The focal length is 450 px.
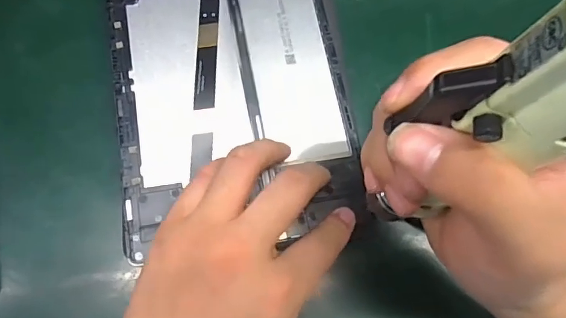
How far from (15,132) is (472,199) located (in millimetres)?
288

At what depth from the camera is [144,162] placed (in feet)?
0.898

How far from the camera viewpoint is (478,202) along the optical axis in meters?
0.149

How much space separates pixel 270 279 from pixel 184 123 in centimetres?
12.2

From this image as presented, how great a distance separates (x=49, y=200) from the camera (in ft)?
0.946

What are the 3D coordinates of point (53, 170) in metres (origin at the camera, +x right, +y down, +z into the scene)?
(-0.159, 0.008, 0.299)

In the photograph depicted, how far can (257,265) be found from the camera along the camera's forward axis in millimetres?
205

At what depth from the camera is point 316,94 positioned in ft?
0.983

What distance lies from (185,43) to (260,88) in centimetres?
6.0

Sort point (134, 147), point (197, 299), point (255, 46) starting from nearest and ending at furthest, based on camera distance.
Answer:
point (197, 299)
point (134, 147)
point (255, 46)

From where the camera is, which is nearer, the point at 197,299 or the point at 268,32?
the point at 197,299

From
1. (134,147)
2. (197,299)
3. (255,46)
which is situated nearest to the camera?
(197,299)

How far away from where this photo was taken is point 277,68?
302 millimetres

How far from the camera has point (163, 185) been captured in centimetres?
27.0

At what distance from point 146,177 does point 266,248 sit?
0.101m

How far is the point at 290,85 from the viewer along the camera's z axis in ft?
0.984

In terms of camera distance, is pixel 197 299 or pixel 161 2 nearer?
pixel 197 299

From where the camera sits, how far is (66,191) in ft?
0.971

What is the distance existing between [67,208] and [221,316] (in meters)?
0.153

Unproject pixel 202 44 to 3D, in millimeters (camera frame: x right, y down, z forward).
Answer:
(-55, -78, 298)

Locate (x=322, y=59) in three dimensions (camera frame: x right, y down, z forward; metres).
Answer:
(0.026, -0.069, 0.309)

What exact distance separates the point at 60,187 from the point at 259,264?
0.169 metres
